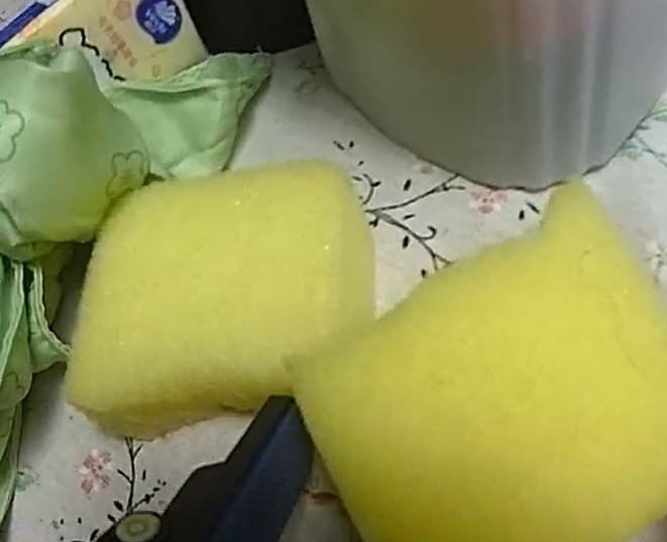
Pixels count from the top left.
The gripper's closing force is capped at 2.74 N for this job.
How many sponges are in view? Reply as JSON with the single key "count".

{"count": 2}

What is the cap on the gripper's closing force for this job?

2.74 N

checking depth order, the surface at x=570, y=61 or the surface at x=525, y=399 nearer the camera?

the surface at x=525, y=399

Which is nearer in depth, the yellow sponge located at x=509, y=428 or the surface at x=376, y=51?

the yellow sponge located at x=509, y=428

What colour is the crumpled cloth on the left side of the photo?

light green

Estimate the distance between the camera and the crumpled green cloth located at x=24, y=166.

4.7 inches

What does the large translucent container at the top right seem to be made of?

plastic

